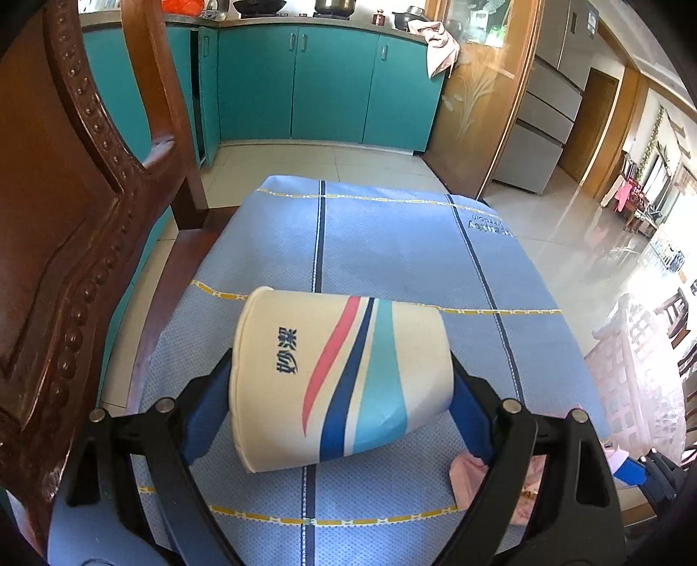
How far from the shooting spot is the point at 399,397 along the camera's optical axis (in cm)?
8.6

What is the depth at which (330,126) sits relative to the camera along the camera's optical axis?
136.0cm

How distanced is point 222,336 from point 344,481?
12.6 centimetres

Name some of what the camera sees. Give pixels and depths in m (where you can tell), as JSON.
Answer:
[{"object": "carved wooden chair", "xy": [65, 218]}, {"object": "white paper cup", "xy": [340, 379], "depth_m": 0.089}, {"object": "bag", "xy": [471, 479], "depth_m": 0.116}]

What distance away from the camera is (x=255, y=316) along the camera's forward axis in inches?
4.22

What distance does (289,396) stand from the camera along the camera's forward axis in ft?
0.284

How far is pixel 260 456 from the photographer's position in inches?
3.17

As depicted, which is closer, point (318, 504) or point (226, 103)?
point (318, 504)

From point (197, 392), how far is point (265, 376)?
0.026 meters

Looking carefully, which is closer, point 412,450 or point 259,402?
point 259,402

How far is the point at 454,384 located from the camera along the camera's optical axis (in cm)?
9.1

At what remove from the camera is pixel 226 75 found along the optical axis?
39.90 inches

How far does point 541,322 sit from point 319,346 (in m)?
0.240

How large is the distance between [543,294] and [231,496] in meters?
0.338

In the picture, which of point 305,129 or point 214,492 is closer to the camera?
point 214,492

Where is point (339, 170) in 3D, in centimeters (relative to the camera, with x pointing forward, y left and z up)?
(126.8, -0.5, 55.6)

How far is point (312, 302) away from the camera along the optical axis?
0.113m

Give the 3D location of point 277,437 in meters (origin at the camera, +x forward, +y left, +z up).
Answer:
(0.082, 0.021, -0.055)
